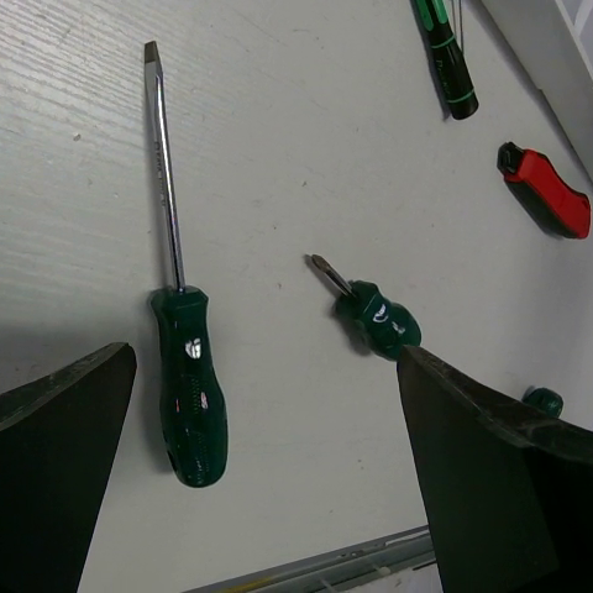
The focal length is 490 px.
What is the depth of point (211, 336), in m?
0.245
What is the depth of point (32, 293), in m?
0.187
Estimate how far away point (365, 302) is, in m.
0.278
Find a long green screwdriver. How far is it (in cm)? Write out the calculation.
Position in the image: (193, 400)
Edges: (152, 42), (201, 485)
Apparent span = sqrt((201 - 152)**2 + (485 - 42)**2) = 446 px
True span ~ 19.2 cm
Distance = focal length * true span / apparent span = 490 * 19.2 / 446 = 21.1 cm
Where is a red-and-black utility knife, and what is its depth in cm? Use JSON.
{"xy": [560, 209], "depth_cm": 40.1}
